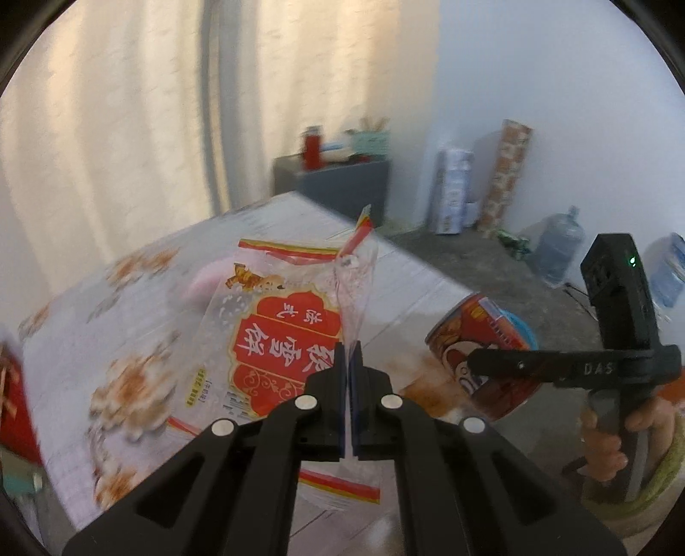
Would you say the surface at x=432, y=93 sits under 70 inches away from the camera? yes
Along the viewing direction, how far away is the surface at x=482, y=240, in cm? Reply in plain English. The range from the camera to the surface at x=482, y=240 is 145.6 centimetres.
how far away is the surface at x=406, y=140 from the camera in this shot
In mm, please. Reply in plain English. The camera sees the surface at x=406, y=140 at a depth of 1219 millimetres.
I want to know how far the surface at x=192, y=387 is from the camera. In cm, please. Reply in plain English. The estimated depth of the surface at x=192, y=387 from the camera is 23.7 centimetres.
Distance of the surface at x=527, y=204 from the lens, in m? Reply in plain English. Along the camera's viewing axis, the surface at x=527, y=204 is 1.274 metres out.
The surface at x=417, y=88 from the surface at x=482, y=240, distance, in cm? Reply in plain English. The distance of the surface at x=417, y=88 from the surface at x=482, y=240 is about 97.5 centimetres.
